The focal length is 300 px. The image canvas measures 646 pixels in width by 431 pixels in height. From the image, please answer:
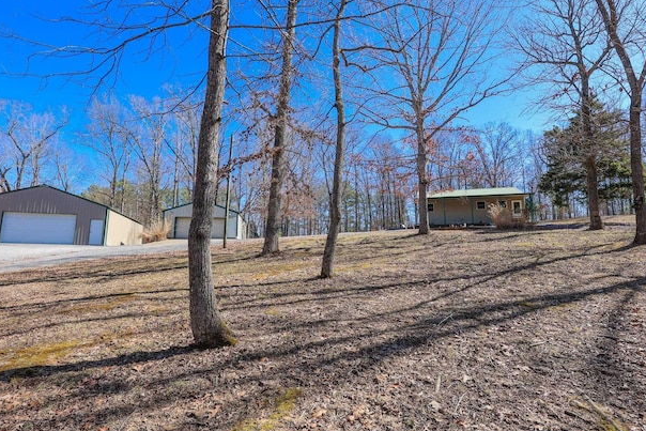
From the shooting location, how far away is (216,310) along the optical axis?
2.77m

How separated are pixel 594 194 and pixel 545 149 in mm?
3340

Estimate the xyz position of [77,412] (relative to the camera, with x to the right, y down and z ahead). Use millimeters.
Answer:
(-1542, 1237, 1921)

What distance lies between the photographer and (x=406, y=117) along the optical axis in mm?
9666

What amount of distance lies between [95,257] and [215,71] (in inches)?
425

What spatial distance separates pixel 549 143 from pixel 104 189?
37823mm

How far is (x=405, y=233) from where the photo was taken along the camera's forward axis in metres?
11.7

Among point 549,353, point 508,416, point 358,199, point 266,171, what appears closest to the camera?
point 508,416

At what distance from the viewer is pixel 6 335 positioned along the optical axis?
3.31 m

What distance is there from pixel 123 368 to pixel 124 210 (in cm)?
3484

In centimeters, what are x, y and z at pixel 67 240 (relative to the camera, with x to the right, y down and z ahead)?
(-1563, 150, 1866)

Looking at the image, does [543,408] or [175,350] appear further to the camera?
[175,350]

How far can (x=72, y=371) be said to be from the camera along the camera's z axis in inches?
95.3

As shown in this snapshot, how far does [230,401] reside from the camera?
6.43 feet

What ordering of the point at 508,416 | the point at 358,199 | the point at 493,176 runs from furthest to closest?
the point at 358,199
the point at 493,176
the point at 508,416

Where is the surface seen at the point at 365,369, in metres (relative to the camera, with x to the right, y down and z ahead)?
(0.32, 1.16, 2.25)

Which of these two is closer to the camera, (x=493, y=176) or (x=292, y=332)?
(x=292, y=332)

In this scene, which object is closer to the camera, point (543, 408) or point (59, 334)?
point (543, 408)

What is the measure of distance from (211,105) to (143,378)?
2.29m

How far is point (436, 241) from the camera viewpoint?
8.74m

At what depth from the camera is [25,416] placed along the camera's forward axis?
190cm

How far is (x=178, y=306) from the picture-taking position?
4002 millimetres

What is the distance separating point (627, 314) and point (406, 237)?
276 inches
